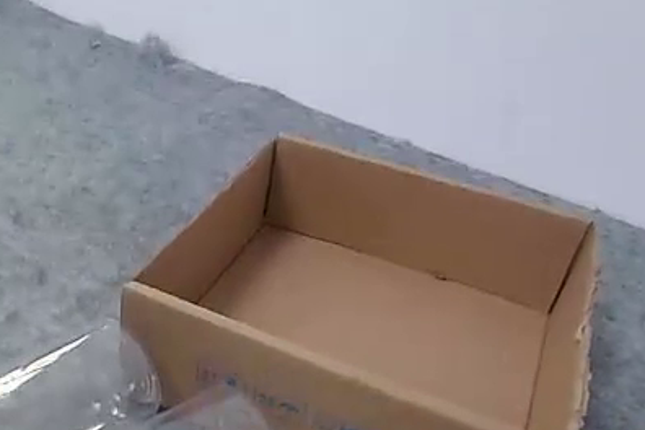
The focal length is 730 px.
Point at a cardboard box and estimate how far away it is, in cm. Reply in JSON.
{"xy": [398, 311], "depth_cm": 34.9}
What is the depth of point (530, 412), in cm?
30.6
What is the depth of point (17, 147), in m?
0.44
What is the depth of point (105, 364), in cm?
30.6
